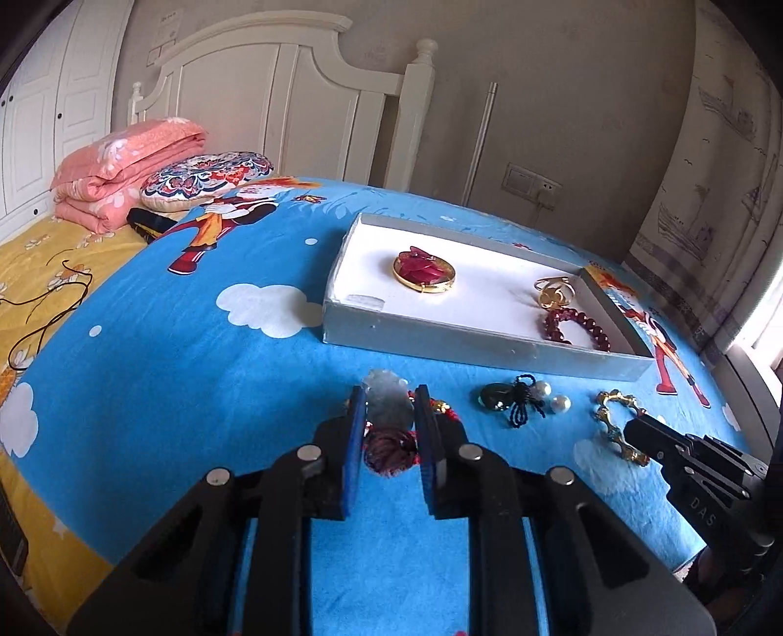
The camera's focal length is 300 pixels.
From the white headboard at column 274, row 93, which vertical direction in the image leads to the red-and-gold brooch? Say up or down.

Down.

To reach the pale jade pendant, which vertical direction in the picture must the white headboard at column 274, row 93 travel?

Down.

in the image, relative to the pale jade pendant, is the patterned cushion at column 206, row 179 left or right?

Left.

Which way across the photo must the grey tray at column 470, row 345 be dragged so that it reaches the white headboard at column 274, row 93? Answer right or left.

Left.

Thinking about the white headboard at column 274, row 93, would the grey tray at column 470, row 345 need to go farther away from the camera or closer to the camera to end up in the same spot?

Farther.

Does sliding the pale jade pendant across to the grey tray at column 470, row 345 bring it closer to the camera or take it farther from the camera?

Farther.

